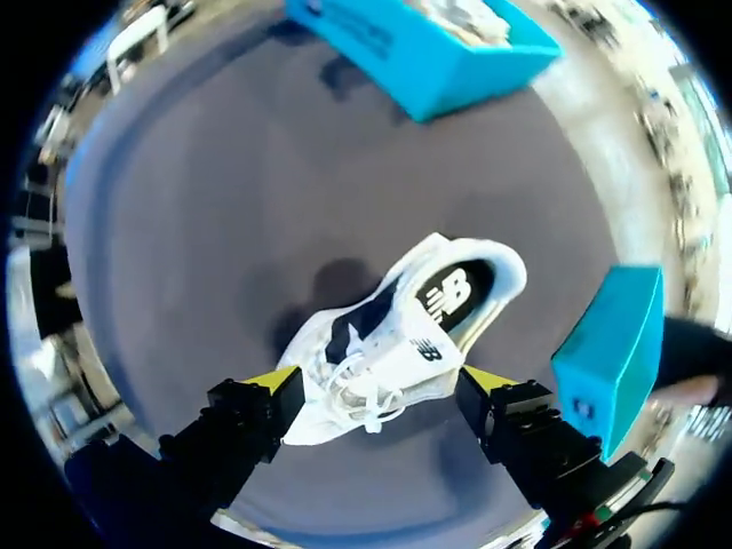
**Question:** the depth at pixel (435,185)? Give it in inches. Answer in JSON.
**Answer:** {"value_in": 10.4}

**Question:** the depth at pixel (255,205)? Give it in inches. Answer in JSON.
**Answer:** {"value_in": 9.0}

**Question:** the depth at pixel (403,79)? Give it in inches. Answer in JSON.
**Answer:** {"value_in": 8.2}

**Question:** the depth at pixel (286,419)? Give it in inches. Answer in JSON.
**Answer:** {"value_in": 3.2}

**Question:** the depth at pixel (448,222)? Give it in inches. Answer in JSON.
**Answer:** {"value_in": 10.6}

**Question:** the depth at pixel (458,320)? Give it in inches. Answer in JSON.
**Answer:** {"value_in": 8.4}

